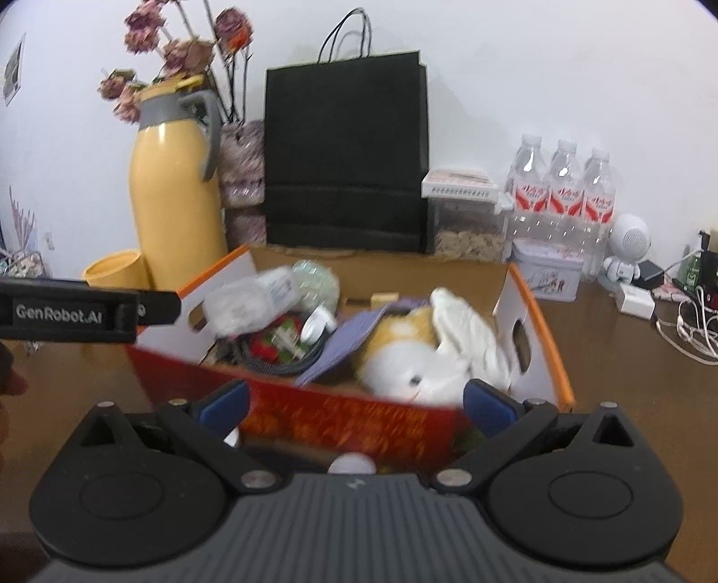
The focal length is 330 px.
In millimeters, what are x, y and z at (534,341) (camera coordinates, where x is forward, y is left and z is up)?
(240, -141, -33)

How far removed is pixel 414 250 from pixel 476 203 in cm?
11.5

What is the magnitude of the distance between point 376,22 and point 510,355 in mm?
556

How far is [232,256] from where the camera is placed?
0.38 m

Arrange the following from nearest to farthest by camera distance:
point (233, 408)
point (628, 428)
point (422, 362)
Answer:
point (628, 428), point (233, 408), point (422, 362)

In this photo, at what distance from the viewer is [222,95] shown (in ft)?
1.69

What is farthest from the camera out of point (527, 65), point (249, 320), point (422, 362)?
point (527, 65)

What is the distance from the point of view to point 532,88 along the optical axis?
0.41m

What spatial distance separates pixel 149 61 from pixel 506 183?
34.10 inches

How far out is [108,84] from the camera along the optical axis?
15.92 inches

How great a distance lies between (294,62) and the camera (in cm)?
49.4

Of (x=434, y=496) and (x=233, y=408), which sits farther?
(x=233, y=408)

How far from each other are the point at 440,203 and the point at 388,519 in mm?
430

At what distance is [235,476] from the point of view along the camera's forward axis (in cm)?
5.5

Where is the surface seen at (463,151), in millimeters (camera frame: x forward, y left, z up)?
(496, -174, 245)

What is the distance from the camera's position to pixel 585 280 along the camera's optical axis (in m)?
0.48

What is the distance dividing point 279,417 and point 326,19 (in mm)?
623

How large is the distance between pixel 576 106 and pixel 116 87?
32.75 inches

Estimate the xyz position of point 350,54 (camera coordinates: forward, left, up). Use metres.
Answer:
(0.465, 0.013, 0.425)

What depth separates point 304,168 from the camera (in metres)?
0.48

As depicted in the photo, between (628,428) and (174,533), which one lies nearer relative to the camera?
(174,533)

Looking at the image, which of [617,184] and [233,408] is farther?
[617,184]

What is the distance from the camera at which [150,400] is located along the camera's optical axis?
0.25 m
